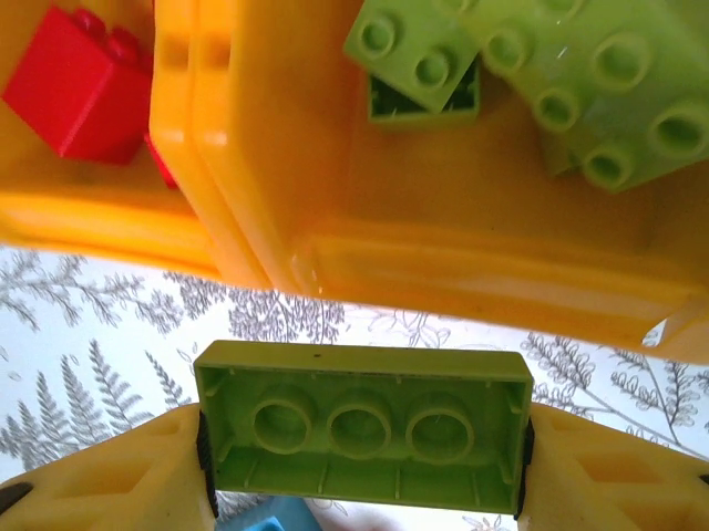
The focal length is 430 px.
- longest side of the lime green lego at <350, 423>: 6.2 cm
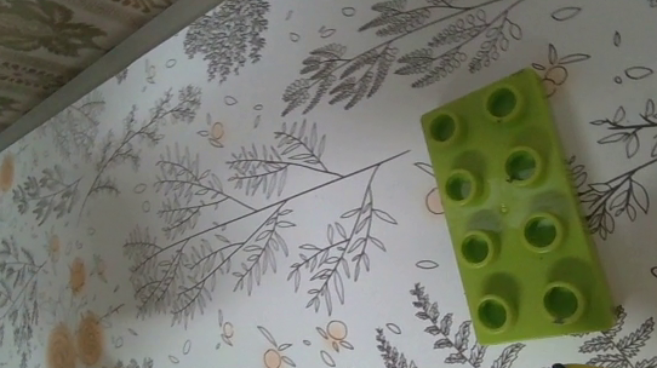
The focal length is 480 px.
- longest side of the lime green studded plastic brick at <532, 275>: 6.2 cm
